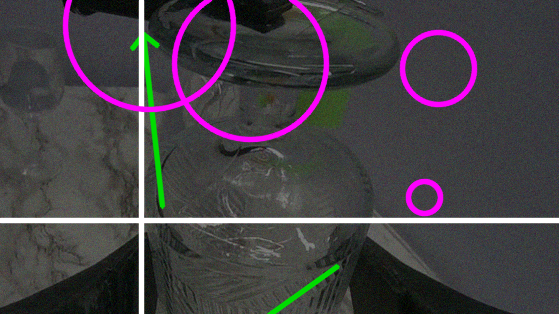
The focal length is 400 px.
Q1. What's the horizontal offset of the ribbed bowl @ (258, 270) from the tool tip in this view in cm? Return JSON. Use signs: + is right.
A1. {"right_cm": 0.3}

